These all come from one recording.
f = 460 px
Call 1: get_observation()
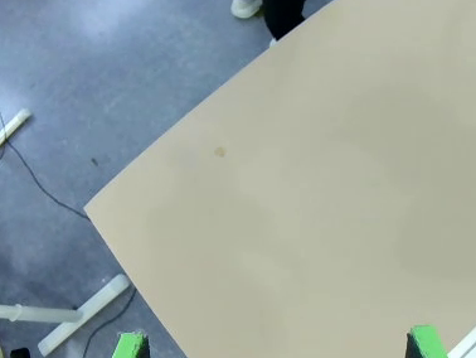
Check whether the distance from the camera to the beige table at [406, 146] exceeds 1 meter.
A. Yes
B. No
B
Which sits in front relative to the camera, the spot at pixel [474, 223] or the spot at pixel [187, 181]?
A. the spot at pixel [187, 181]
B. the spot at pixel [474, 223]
B
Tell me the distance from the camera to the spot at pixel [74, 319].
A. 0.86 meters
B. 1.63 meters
B
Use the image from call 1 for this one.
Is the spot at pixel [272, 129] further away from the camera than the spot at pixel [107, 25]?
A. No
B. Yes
A
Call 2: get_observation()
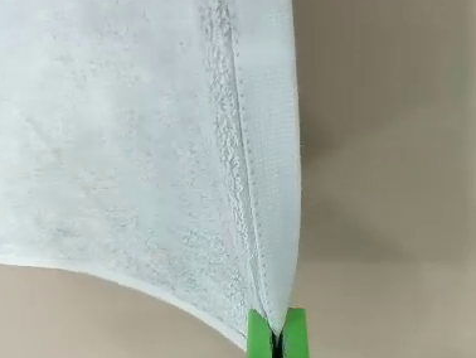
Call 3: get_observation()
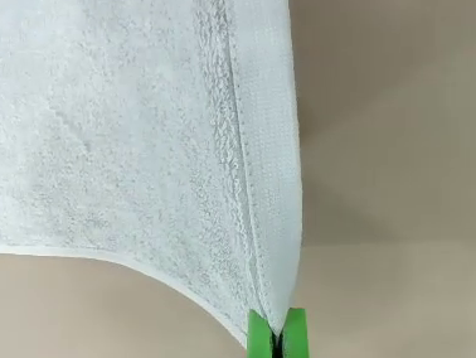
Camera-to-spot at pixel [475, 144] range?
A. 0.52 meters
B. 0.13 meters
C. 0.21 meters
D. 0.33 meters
C
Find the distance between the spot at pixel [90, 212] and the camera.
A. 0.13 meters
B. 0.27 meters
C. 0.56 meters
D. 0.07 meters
B
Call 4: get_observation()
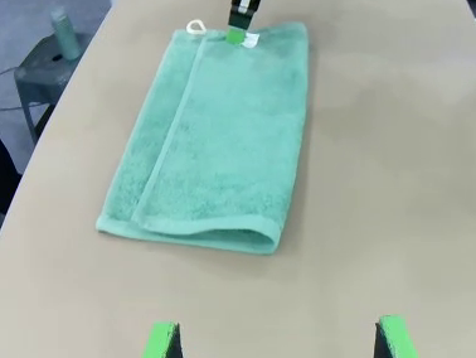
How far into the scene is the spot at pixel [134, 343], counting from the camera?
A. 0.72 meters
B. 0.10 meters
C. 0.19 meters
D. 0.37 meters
D
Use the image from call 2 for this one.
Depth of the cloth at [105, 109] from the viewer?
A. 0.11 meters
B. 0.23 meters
B
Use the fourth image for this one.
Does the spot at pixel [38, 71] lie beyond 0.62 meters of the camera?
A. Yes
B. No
A
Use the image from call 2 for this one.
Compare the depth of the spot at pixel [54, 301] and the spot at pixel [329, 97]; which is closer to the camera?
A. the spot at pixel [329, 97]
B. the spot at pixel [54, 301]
A
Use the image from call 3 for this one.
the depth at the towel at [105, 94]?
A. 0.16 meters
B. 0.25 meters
B
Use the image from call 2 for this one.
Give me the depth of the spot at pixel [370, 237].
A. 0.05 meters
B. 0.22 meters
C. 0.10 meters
B
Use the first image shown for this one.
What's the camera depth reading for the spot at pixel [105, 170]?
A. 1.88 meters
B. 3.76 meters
A
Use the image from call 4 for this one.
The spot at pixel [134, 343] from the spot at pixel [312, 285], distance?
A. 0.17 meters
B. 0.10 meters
A
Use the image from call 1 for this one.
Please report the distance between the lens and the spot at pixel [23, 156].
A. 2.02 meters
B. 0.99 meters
A
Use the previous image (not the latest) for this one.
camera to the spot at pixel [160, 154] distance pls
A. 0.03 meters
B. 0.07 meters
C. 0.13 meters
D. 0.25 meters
D
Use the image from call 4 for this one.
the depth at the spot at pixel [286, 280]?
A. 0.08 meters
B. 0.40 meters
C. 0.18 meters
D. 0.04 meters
B
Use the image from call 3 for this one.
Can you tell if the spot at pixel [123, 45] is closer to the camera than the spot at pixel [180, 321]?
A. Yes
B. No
A
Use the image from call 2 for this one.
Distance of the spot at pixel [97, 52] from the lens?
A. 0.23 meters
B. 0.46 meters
A
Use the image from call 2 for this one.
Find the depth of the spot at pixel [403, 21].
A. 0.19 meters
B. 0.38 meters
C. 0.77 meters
A
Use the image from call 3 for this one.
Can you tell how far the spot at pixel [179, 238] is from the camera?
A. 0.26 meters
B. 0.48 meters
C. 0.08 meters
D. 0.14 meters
A
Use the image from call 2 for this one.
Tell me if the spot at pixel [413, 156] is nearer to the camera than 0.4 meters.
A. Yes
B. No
A
